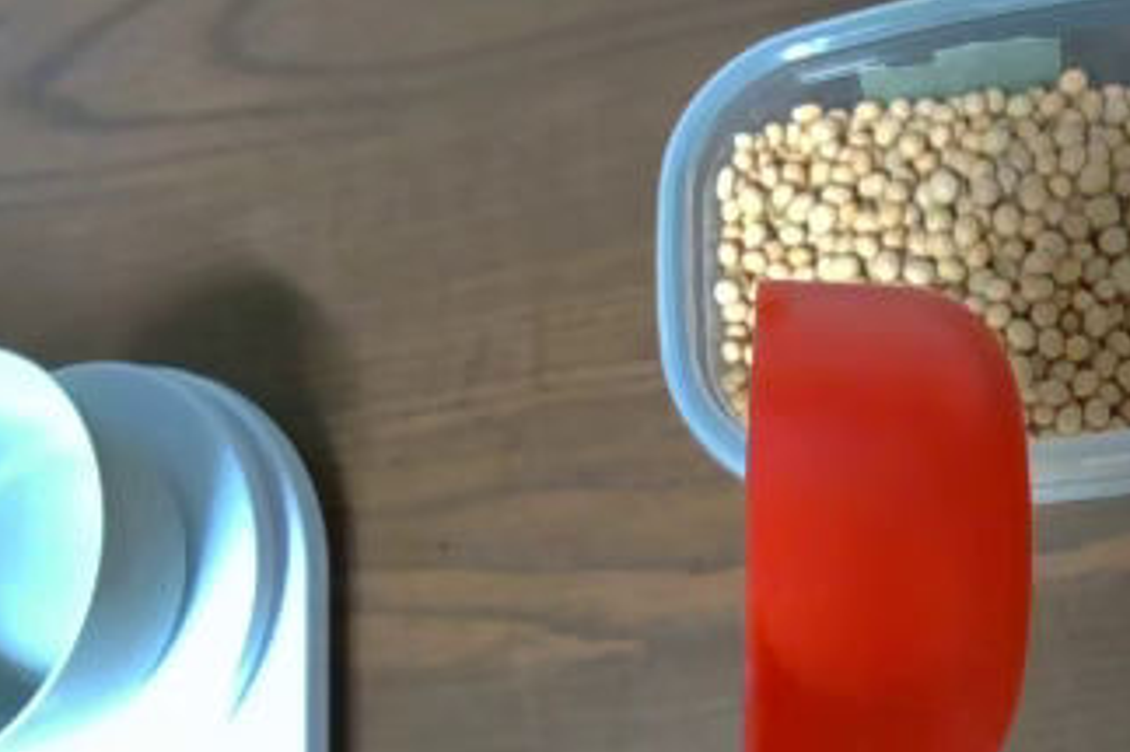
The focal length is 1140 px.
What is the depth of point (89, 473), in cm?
29.4
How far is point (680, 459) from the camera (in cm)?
34.1
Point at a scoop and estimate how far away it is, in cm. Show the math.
Pixel: (890, 484)
Edge pixels: (751, 595), (1027, 601)
Size in the image = √((1027 - 751)² + (601 - 595)²) = 276 px
Real size ≈ 2.4 cm
Distance = focal length × real size / size in the image = 1140 × 2.4 / 276 = 9.9 cm
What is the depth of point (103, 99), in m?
0.436
